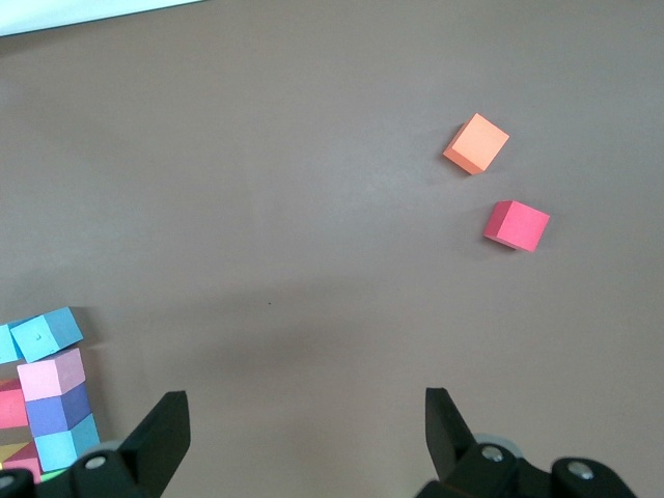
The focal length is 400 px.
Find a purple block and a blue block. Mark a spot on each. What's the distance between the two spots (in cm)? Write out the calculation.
Purple block: at (56, 414), depth ≈ 63.7 cm
Blue block: at (43, 336), depth ≈ 62.3 cm
Difference in the image plane ≈ 12.8 cm
Depth difference = 63.7 - 62.3 = 1.4 cm
Straight-line distance = sqrt(difference in the image plane^2 + depth difference^2) = sqrt(12.8^2 + 1.4^2) = 12.9 cm
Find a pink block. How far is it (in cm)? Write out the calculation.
Pixel: (515, 225)
Edge pixels: (492, 215), (541, 236)
Size in pixels = sqrt((541 - 492)^2 + (236 - 215)^2) = 53 px
Actual size ≈ 7.8 cm
Depth = focal length * actual size / size in pixels = 400 * 7.8 / 53 = 58.9 cm
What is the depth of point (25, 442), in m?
0.707
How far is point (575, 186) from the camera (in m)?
0.648
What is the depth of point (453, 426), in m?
0.120
